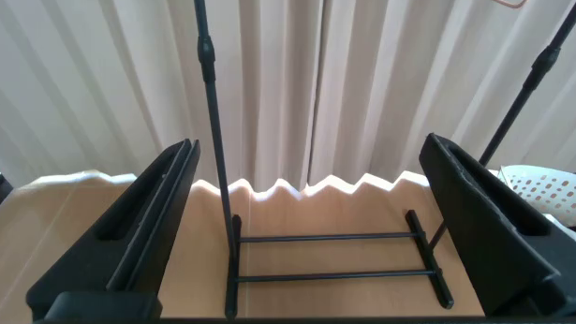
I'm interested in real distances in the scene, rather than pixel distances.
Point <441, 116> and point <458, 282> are 2ft apart.
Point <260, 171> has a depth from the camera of 4ft.
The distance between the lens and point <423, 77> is 4ft.
